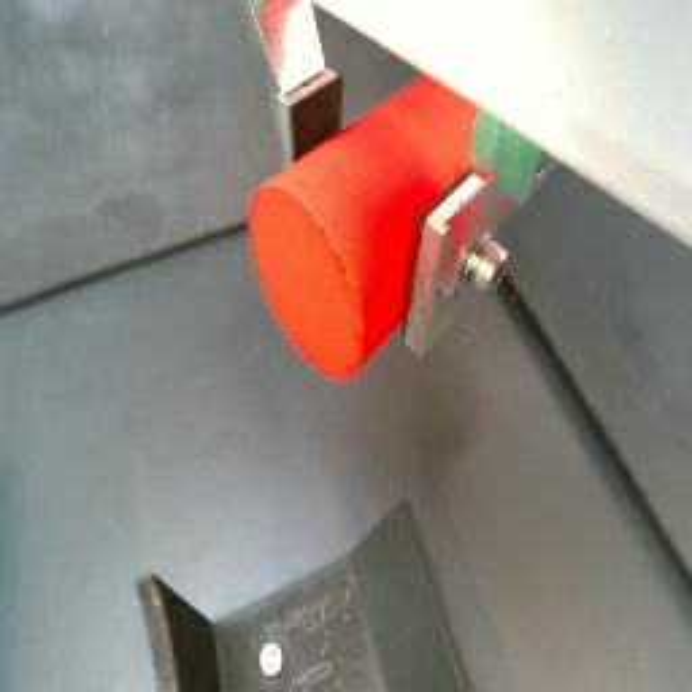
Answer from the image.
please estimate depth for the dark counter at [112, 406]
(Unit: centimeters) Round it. That's 27 centimeters.
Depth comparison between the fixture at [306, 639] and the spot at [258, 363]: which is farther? My answer is the spot at [258, 363].
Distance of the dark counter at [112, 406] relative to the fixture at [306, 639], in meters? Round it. They're about 0.17 meters apart.
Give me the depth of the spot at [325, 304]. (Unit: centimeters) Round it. 13 centimeters.
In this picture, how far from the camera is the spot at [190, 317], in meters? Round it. That's 0.30 meters.
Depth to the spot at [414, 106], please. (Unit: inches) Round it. About 6 inches.
